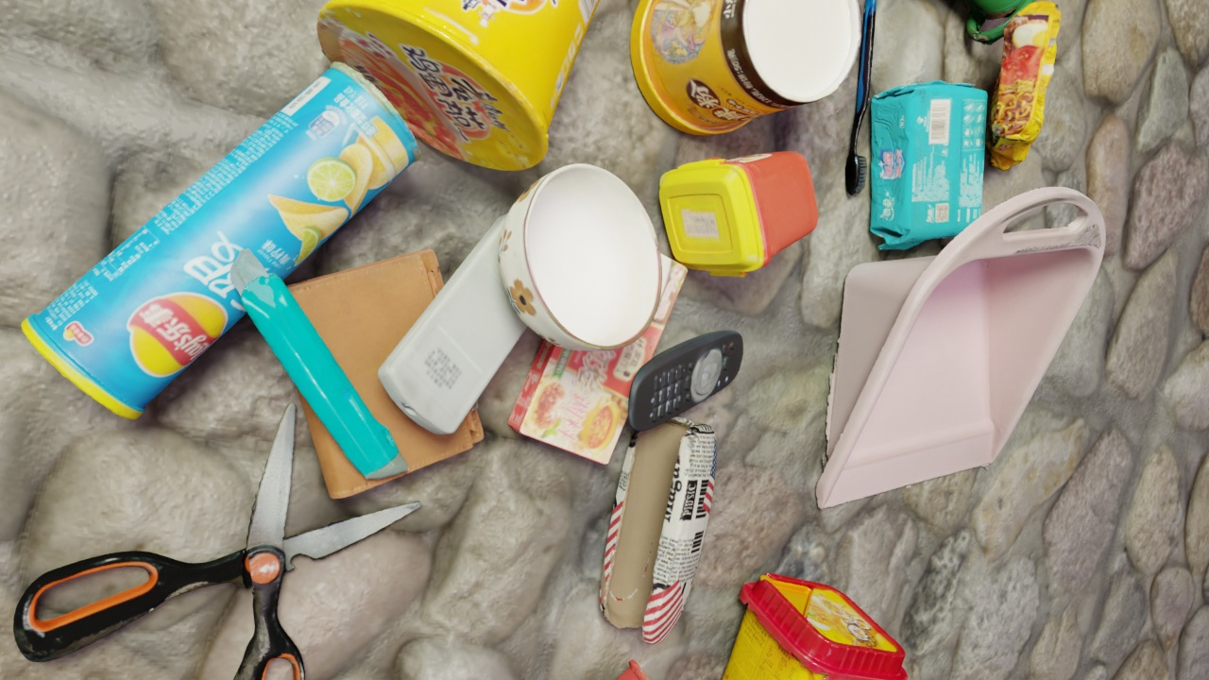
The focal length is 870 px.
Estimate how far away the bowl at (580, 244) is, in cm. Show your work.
Edge pixels: (579, 163), (579, 349)
Actual size across the line of sight ~ 11.6 cm
Size in pixels = 349 - 163 = 186 px
Distance = focal length * actual size / size in pixels = 870 * 11.6 / 186 = 54.3 cm
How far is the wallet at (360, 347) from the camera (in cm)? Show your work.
Edge pixels: (357, 266), (412, 473)
Actual size across the line of sight ~ 13.1 cm
Size in pixels = sqrt((412 - 357)**2 + (473 - 266)**2) = 214 px
Distance = focal length * actual size / size in pixels = 870 * 13.1 / 214 = 53.3 cm
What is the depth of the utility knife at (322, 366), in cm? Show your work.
Edge pixels: (235, 258), (390, 476)
Actual size across the line of sight ~ 14.8 cm
Size in pixels = sqrt((390 - 235)**2 + (476 - 258)**2) = 267 px
Distance = focal length * actual size / size in pixels = 870 * 14.8 / 267 = 48.2 cm
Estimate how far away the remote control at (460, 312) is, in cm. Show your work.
Edge pixels: (504, 222), (379, 379)
Actual size across the line of sight ~ 12.4 cm
Size in pixels = sqrt((504 - 379)**2 + (379 - 222)**2) = 201 px
Distance = focal length * actual size / size in pixels = 870 * 12.4 / 201 = 53.7 cm
